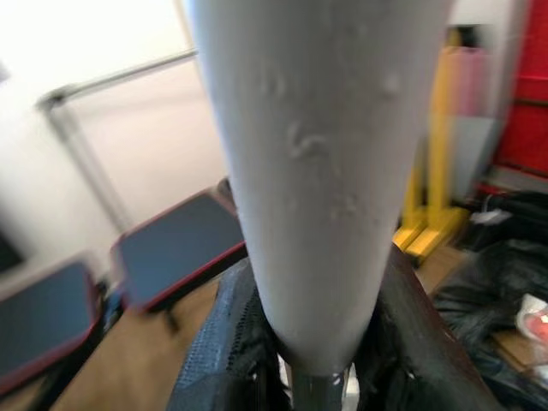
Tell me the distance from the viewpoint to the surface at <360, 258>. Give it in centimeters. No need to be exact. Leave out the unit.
6
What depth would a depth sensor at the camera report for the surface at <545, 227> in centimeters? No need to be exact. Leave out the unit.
79
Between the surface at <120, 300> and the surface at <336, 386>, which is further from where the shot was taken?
surface at <120, 300>
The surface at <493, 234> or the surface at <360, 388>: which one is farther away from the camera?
surface at <493, 234>
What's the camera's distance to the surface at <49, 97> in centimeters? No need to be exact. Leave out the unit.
95
